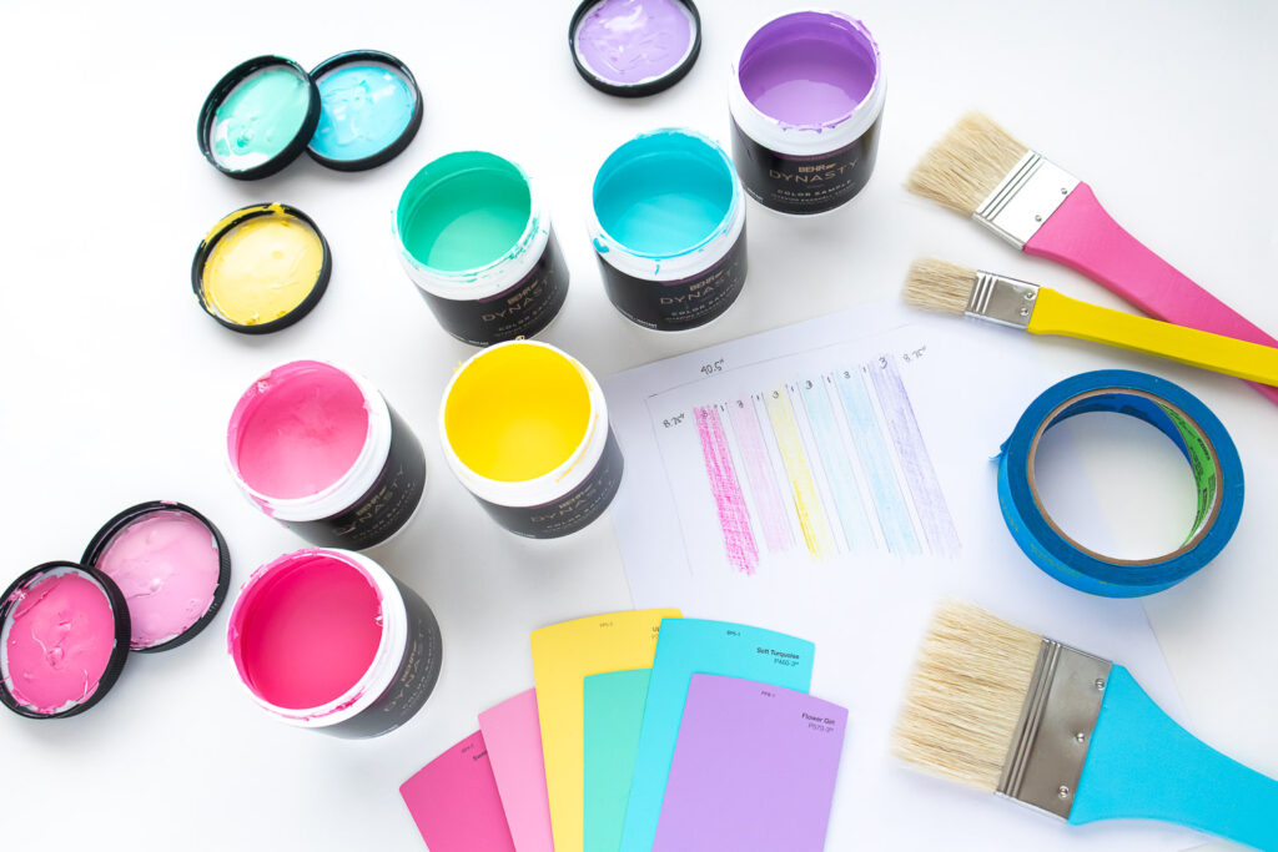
Check whether the distance from the camera to the yellow paint jar at pixel (532, 439) is below 0.3 m.
nope
How far into the scene is the paint jar at pixel (333, 644), counting from the camera (m)?
0.600 m.
Could you check if the lavender paint jar at pixel (805, 110) is closer to the camera than 0.9 m?
yep
